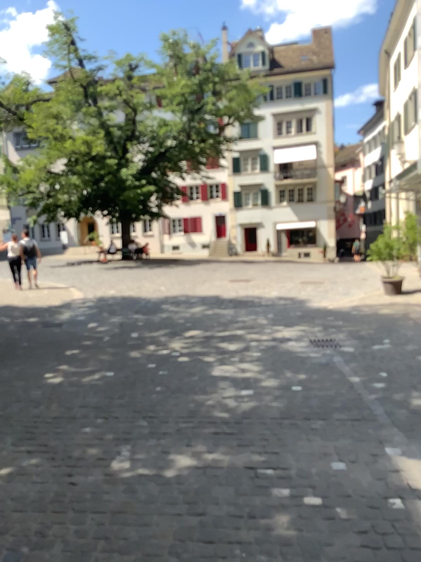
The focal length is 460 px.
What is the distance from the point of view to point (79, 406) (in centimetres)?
404

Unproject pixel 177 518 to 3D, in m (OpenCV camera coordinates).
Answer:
(-0.17, 1.22, 2.38)

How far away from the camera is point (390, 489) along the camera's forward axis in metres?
2.61

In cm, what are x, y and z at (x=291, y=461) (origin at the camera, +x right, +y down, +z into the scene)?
(52, 117, 298)

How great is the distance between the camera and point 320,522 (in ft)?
7.62

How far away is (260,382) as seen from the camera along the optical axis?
4.65m

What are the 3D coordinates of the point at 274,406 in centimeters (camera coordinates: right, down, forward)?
(54, 109, 398)

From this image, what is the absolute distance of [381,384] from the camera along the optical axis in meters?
4.43

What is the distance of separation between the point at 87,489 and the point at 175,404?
1.44 metres

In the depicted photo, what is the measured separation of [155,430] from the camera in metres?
3.52

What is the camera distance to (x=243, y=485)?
106 inches

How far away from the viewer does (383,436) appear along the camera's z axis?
10.8ft

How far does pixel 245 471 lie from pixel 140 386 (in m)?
1.93

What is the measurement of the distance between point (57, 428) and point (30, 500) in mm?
1025

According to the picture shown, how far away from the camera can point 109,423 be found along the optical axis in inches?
144
